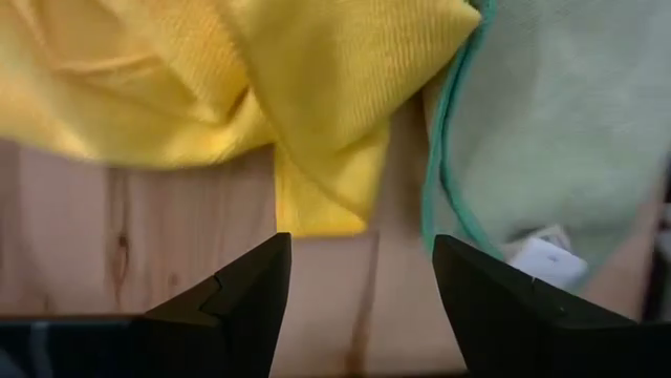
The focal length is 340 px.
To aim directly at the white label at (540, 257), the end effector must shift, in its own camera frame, down.
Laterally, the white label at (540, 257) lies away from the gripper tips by 3.8 inches right.
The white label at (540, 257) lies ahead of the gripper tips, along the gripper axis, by 2.3 inches.
